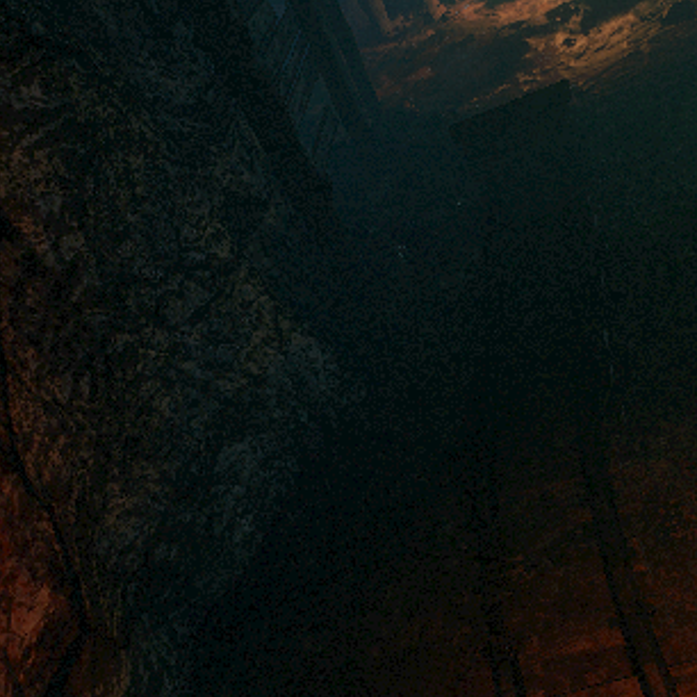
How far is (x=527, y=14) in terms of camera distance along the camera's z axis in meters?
11.1

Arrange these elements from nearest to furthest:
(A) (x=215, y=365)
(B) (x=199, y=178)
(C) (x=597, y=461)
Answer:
1. (C) (x=597, y=461)
2. (A) (x=215, y=365)
3. (B) (x=199, y=178)

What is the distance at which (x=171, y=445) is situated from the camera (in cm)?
492

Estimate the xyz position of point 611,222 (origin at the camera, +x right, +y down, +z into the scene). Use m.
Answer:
(2.37, -1.09, 6.51)

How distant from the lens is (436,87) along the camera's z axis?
35.9ft

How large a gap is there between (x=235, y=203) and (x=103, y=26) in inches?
62.9

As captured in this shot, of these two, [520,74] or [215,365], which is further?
[520,74]

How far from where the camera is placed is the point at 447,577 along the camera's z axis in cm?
430

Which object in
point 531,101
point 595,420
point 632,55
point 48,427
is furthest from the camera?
point 632,55

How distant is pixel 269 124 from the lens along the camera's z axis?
631cm

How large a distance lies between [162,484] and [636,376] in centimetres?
332

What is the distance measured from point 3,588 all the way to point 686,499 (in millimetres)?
3580

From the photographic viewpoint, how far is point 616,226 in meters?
6.43

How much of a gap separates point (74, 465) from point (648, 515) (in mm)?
3280

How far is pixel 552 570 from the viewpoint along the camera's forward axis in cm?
400

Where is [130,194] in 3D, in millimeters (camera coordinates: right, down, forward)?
(-1387, -955, 5024)

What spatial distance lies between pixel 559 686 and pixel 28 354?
327 cm

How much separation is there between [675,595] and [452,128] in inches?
201

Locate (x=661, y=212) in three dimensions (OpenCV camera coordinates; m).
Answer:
(2.73, -1.14, 6.28)

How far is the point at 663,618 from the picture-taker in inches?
138

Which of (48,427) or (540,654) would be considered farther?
(48,427)

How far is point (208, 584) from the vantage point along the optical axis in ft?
16.6

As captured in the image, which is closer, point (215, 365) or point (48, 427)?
point (48, 427)
